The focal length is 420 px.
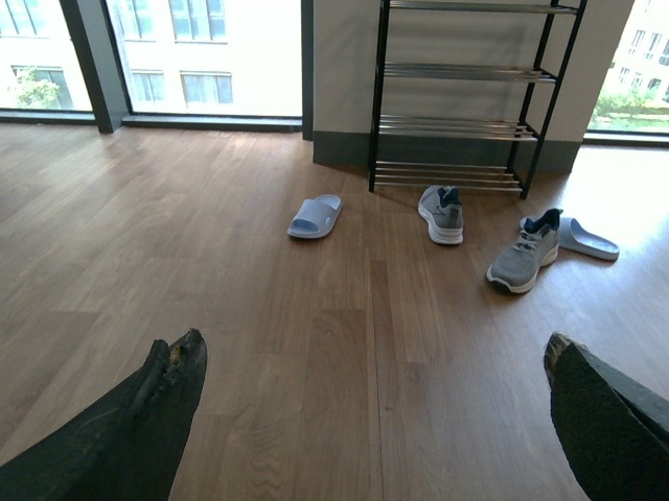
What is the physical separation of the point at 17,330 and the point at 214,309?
1.226 feet

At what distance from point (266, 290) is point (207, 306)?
127mm

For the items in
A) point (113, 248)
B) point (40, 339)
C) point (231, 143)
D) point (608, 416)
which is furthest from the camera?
point (231, 143)

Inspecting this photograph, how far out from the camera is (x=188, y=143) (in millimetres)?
1678

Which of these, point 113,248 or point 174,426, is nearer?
point 174,426

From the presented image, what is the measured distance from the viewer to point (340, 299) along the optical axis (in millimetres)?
879

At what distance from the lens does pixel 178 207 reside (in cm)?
123.0

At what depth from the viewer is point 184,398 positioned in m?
0.087

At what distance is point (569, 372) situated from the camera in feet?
0.291

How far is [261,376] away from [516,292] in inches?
21.81

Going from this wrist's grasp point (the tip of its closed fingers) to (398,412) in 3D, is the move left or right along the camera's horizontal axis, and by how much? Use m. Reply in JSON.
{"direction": "right", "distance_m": 0.093}

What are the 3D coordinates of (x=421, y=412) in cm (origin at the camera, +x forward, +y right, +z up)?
(65.7, 13.8, -24.7)

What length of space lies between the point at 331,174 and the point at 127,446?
1358 mm

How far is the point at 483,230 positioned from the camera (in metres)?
1.092

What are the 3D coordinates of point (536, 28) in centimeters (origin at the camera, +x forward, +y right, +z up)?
(124.0, 60.8, 68.5)

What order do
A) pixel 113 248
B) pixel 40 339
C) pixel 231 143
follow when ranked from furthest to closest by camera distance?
1. pixel 231 143
2. pixel 113 248
3. pixel 40 339

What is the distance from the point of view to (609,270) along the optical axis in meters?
0.962

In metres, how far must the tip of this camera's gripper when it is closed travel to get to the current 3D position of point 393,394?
0.626

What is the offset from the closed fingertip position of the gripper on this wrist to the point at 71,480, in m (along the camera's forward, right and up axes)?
(-0.044, -0.046, -0.010)

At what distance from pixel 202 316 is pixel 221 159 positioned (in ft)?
2.814

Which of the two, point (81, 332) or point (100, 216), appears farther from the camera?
point (100, 216)

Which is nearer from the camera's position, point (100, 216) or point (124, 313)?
point (124, 313)

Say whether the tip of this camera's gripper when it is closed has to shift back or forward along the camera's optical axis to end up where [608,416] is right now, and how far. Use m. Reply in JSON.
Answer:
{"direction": "back", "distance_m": 0.024}

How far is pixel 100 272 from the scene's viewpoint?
97.1cm

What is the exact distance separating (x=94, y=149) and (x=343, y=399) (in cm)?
150.9

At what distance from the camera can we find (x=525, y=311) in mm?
854

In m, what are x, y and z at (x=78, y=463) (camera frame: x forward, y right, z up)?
(0.060, -0.037, -0.030)
